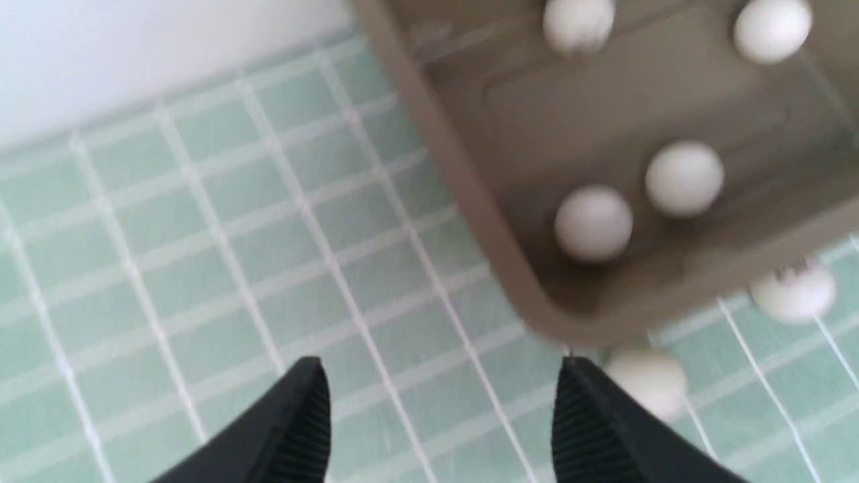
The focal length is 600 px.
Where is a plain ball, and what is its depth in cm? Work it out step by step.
Location: (594, 213)
Edge pixels: (555, 224), (632, 224)
Size in pixels = 632 - 555 = 77 px
Physical size ~ 4.0 cm
Depth = focal length * physical size / size in pixels = 600 * 4.0 / 77 = 31.2 cm
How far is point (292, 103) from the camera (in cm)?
34.4
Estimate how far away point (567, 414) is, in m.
0.109
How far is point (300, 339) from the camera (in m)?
0.317
